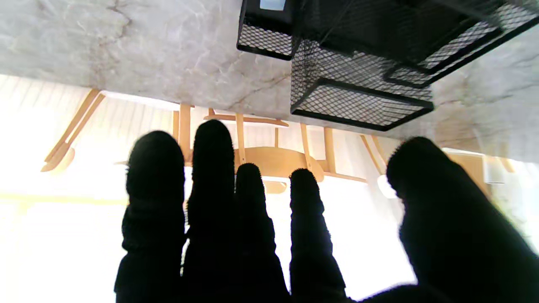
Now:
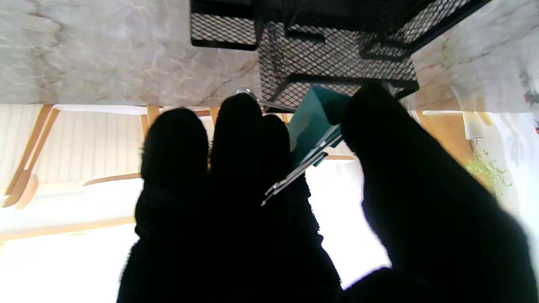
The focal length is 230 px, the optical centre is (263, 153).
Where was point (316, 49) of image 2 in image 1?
[346, 61]
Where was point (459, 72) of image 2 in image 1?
[480, 111]
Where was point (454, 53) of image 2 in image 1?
[475, 91]
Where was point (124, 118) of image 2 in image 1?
[159, 111]
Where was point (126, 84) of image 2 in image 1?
[168, 80]
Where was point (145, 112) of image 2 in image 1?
[178, 108]
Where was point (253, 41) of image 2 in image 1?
[289, 52]
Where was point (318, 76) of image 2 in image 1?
[344, 83]
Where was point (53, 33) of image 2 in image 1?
[121, 26]
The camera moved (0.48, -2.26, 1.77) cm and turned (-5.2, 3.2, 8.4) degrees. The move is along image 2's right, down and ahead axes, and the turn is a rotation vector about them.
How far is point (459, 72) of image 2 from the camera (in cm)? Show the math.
In image 1: (480, 111)
Lens distortion: small
Without the rotation = (480, 111) rotated by (5.2, -3.2, -8.4) degrees = (453, 62)
Parallax in y = 62 − 72 = -10 px
Pixels from centre = 62 − 153 = -91 px
Depth = (focal length × move down − pixels from centre × move ahead) / parallax = (230 × (-2.26) − (-91) × 1.77) / (-10) = (-519.8 − (-161.07)) / (-10) = -358.73 / (-10) = 35.9 cm
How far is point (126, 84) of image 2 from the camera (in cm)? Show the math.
In image 1: (168, 80)
Lens distortion: small
Without the rotation = (168, 80) rotated by (5.2, -3.2, -8.4) degrees = (137, 71)
Parallax in y = 71 − 84 = -13 px
Pixels from centre = 71 − 153 = -82 px
Depth = (focal length × move down − pixels from centre × move ahead) / parallax = (230 × (-2.26) − (-82) × 1.77) / (-13) = (-519.8 − (-145.14)) / (-13) = -374.66 / (-13) = 28.8 cm
